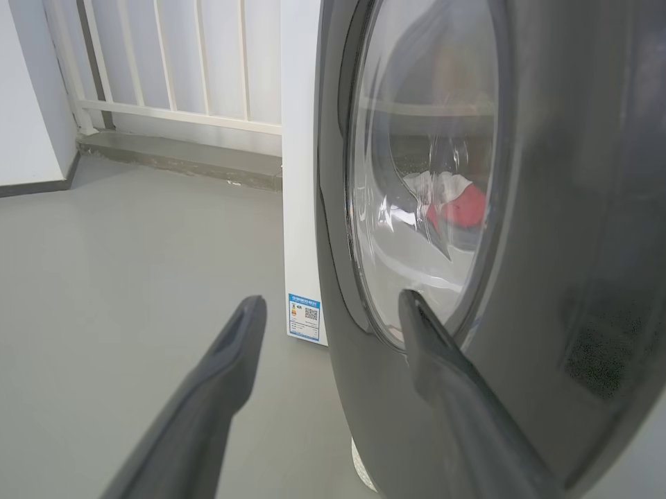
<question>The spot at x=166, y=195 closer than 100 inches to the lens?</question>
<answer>yes</answer>
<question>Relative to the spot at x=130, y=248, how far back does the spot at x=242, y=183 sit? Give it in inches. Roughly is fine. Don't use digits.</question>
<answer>fifteen inches</answer>
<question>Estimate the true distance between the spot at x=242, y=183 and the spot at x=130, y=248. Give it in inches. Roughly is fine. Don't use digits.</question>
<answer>twenty inches</answer>
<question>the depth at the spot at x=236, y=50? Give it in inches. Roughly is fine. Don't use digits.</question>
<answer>forty-five inches</answer>
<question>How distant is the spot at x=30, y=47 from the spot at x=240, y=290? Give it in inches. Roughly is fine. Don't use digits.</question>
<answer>forty-six inches</answer>
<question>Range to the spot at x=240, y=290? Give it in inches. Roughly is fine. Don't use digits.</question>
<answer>thirty-three inches</answer>
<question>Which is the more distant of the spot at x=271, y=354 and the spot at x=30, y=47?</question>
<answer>the spot at x=30, y=47</answer>
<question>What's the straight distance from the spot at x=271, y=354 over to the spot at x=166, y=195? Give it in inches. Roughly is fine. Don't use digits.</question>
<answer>thirty-four inches</answer>
